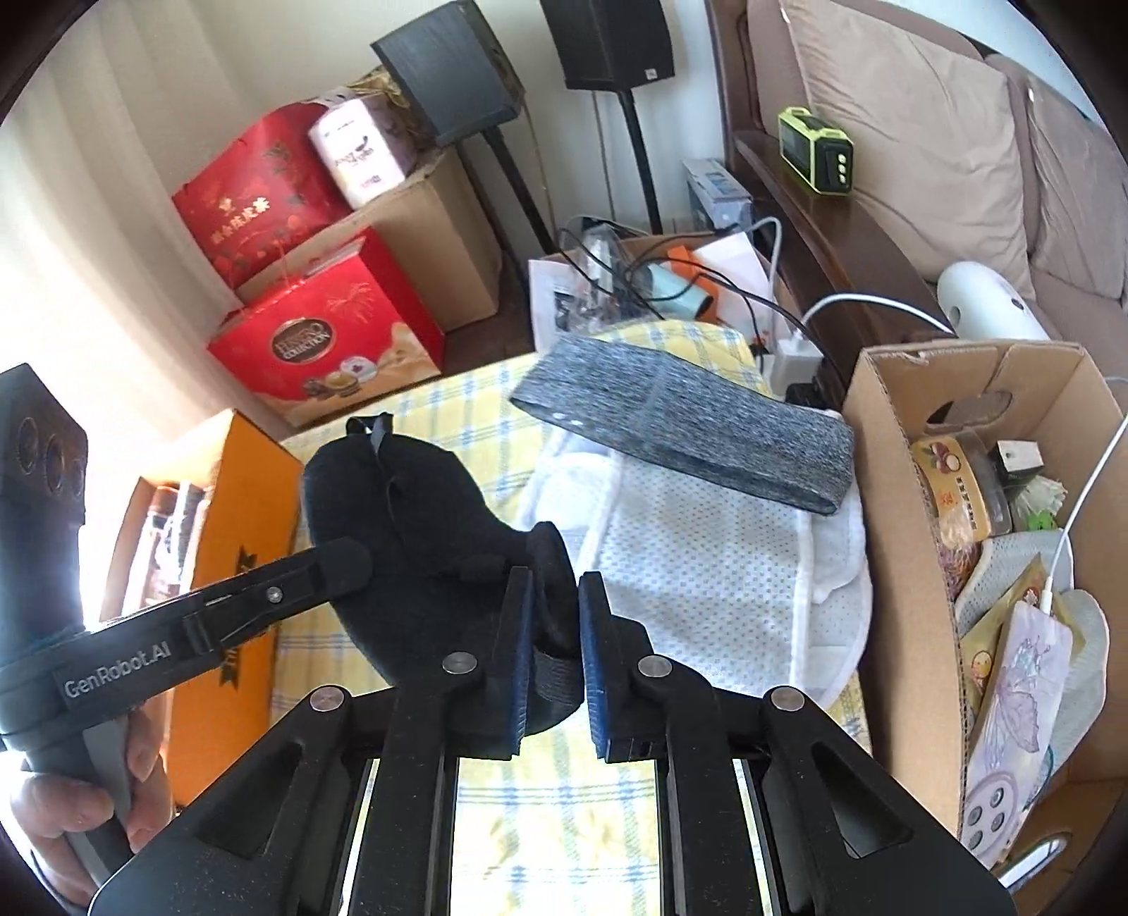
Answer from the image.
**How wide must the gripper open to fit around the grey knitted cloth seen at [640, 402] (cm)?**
approx. 5.7 centimetres

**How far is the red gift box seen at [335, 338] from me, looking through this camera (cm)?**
approx. 54.5 centimetres

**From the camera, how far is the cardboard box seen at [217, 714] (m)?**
approx. 0.177 metres

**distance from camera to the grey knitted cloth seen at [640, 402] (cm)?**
approx. 23.4 centimetres

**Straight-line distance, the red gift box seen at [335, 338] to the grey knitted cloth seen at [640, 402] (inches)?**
approx. 19.6 inches

